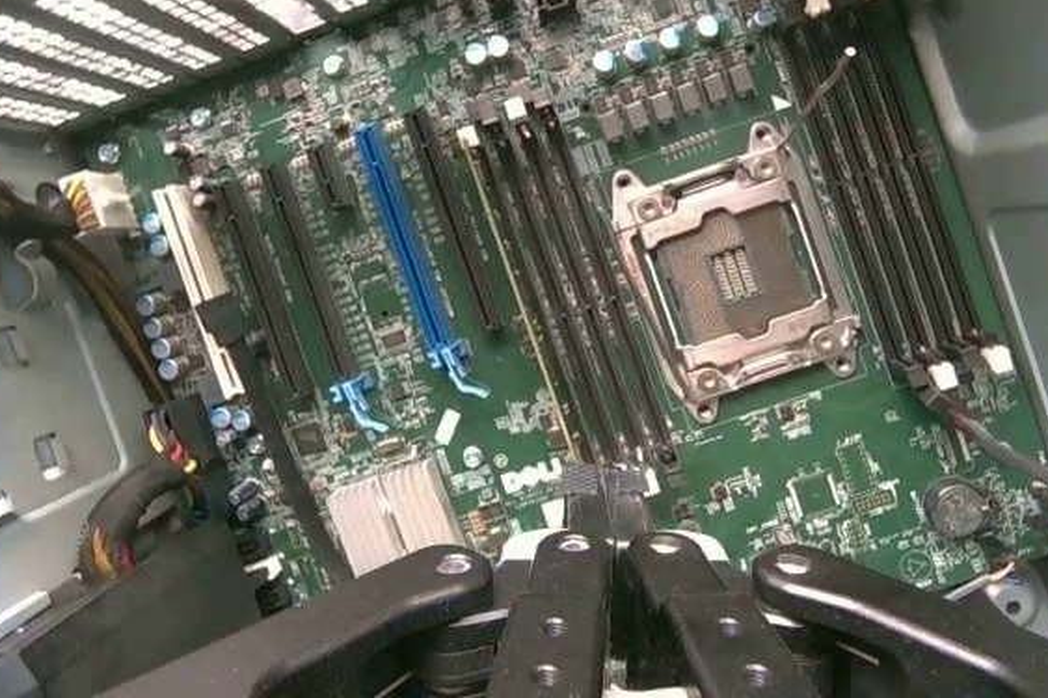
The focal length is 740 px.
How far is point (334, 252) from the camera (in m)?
0.292
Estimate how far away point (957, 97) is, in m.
0.268
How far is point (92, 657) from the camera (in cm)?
19.9
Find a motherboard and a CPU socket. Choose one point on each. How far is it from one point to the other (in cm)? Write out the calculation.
Motherboard: at (537, 222), depth ≈ 28.0 cm
CPU socket: at (726, 246), depth ≈ 28.0 cm
Difference in the image plane ≈ 7.3 cm
Depth difference = 28.0 - 28.0 = 0.0 cm
Total distance = sqrt(difference in the image plane^2 + depth difference^2) = sqrt(7.3^2 + 0.0^2) = 7.3 cm
